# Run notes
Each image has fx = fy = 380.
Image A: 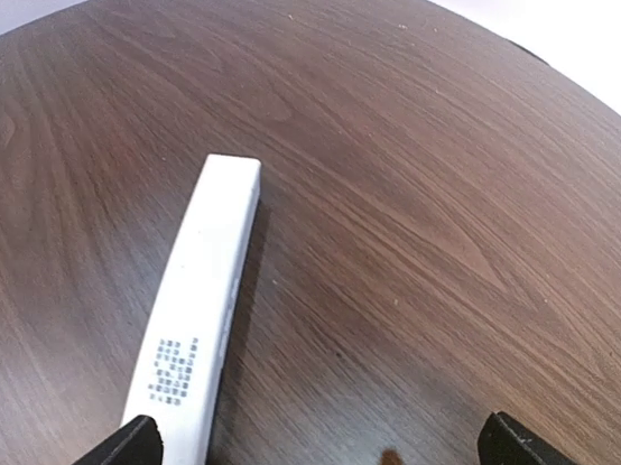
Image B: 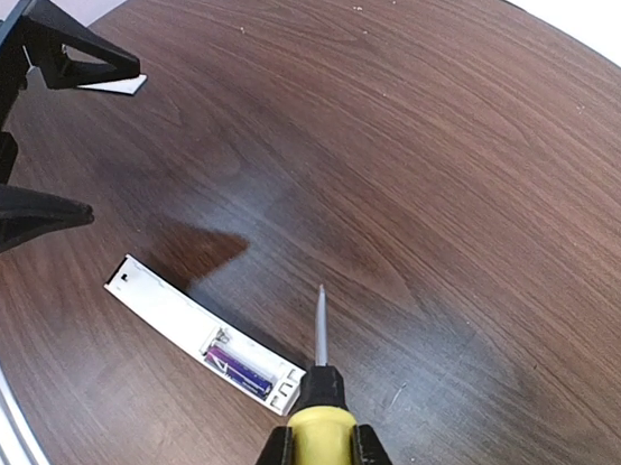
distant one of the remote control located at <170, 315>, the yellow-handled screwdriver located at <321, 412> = the remote control
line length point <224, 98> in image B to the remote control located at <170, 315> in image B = 21.6 cm
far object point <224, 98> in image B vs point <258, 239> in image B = point <224, 98> in image B
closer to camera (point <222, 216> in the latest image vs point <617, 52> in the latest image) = point <222, 216> in the latest image
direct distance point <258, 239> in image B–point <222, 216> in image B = 3.5 cm
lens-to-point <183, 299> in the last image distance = 22.9 cm
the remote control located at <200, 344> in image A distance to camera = 13.0 cm
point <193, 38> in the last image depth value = 40.2 cm
